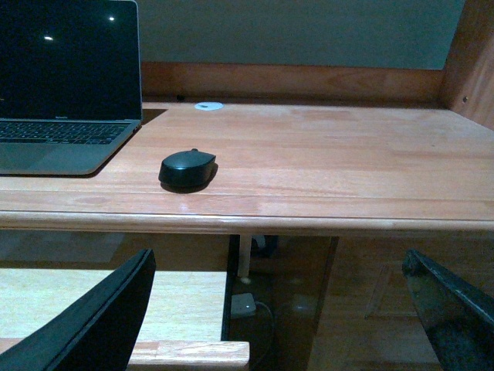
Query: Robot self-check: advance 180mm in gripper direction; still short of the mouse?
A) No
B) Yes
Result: B
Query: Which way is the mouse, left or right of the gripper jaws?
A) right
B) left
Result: B
